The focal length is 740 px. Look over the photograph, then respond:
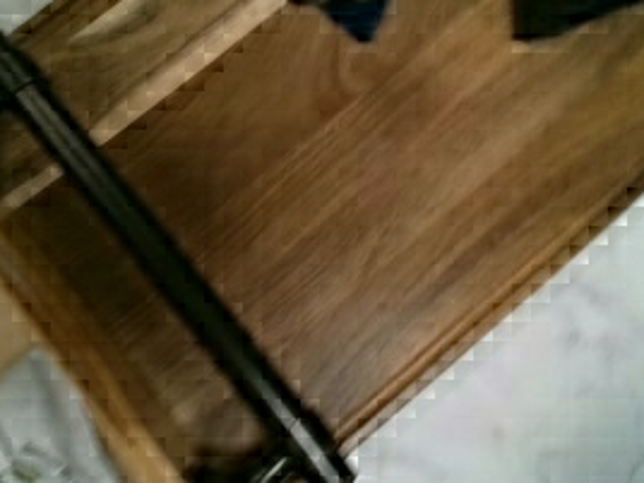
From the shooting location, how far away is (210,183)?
0.42m

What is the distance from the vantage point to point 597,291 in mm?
436

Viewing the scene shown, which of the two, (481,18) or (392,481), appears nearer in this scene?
(392,481)

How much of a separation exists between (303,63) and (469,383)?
0.21 metres

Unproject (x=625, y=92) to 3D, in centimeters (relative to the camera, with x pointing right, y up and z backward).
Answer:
(18.1, 8.9, -44.7)

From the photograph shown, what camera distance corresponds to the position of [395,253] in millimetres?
424

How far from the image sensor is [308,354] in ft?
1.35

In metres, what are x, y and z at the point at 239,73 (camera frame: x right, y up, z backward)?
(-0.049, 0.100, -0.437)

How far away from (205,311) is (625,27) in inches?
12.14

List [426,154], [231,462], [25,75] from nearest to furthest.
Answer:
[25,75] → [231,462] → [426,154]

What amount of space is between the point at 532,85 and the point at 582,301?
5.15 inches

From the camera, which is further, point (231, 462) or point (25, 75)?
point (231, 462)

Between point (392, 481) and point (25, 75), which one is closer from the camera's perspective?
point (25, 75)

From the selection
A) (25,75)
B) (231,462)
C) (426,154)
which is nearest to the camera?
(25,75)

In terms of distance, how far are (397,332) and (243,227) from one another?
4.14 inches

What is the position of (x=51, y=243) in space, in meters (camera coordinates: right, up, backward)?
(-0.151, -0.001, -0.411)

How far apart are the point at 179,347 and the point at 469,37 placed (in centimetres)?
25.1

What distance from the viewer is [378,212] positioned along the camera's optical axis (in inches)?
16.83

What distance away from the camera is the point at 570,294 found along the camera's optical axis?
0.43 m

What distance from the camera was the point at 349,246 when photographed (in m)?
0.42

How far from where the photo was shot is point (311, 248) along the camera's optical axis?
42.2 centimetres

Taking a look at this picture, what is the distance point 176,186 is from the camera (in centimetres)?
42.3

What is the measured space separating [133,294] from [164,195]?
0.06 metres
